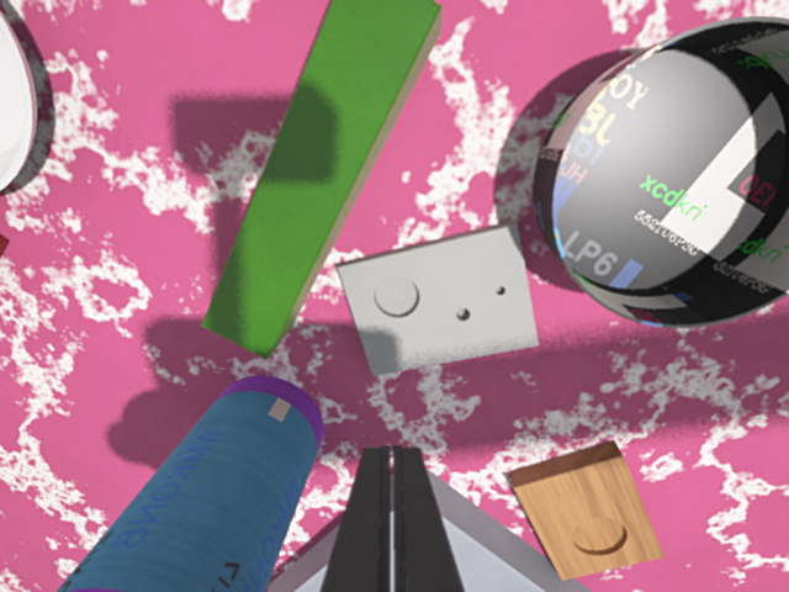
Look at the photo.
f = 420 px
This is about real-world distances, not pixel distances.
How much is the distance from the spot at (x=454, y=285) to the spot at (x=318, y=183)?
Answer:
0.075 metres.
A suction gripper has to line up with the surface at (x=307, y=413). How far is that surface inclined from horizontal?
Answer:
90°.
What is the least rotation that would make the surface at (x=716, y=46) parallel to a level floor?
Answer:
86°.
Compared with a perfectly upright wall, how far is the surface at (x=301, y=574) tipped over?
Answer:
0°.
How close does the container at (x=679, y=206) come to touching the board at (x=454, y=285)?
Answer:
0.008 metres.
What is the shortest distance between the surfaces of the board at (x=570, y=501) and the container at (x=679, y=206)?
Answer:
0.083 metres.
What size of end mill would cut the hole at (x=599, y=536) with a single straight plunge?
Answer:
0.029 metres.
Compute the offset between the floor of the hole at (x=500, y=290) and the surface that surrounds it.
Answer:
0.004 metres.
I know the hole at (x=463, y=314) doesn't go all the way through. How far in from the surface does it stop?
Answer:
0.006 metres.
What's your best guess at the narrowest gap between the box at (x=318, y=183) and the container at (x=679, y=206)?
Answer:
0.054 metres.
